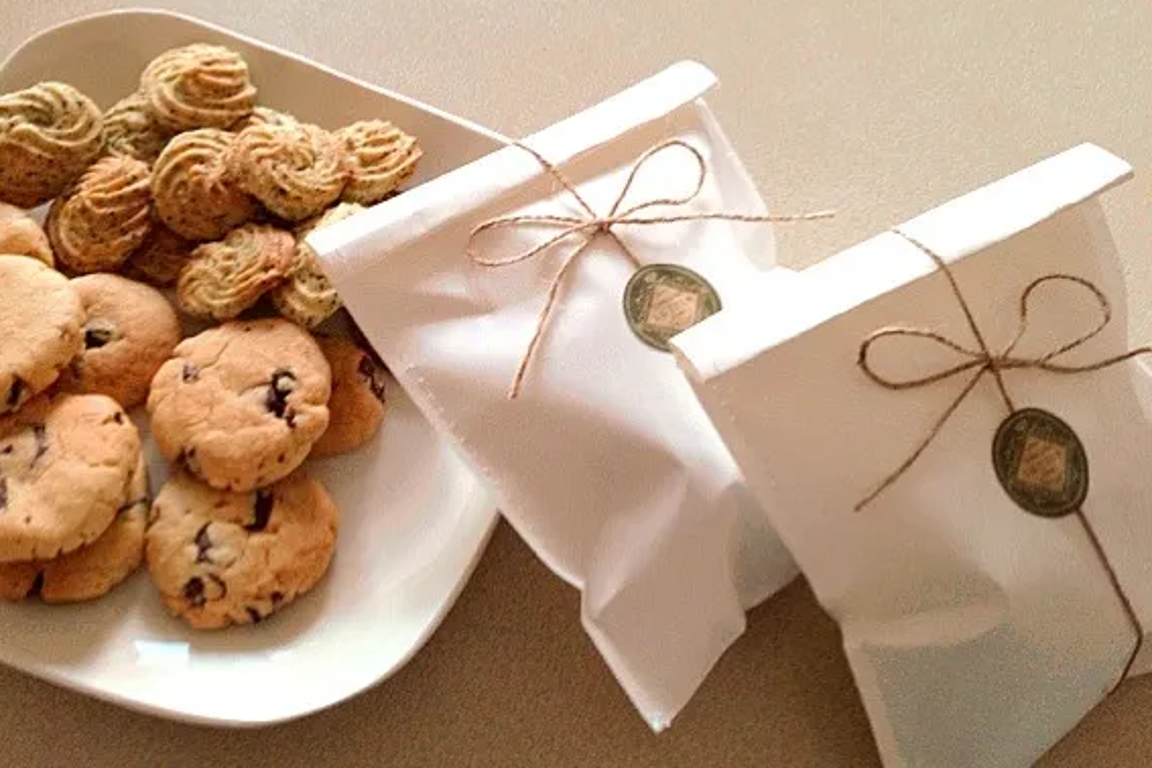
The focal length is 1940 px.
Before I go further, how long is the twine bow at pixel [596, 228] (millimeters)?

95

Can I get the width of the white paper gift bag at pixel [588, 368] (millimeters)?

97

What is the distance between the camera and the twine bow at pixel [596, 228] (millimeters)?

522

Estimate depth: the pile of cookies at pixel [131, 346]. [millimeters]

554

